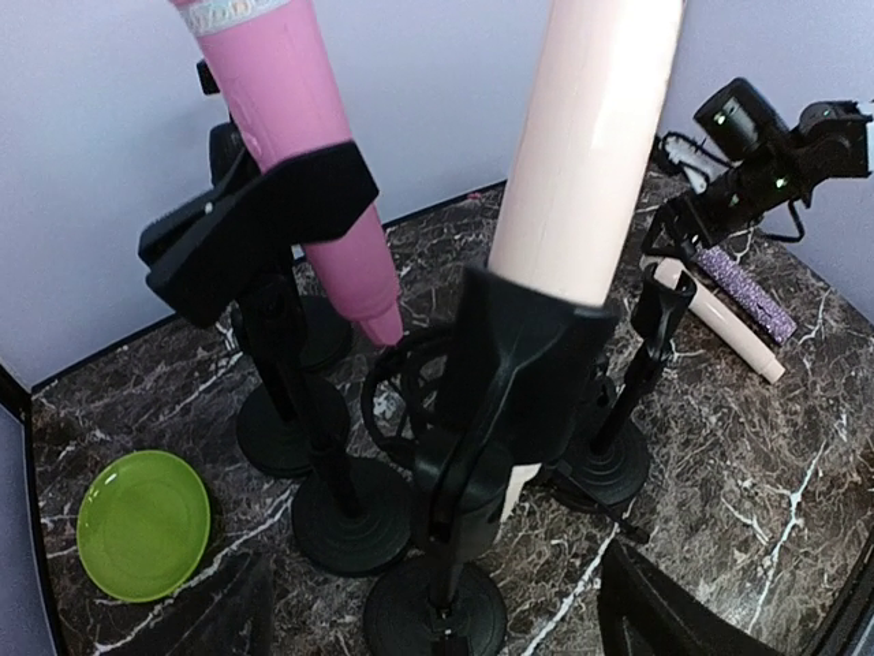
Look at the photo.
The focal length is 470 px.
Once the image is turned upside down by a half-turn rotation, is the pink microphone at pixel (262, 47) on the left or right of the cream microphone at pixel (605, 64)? Right
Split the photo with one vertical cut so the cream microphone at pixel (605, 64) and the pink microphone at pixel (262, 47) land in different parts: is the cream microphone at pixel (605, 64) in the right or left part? Right
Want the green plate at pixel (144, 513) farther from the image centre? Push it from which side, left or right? Right
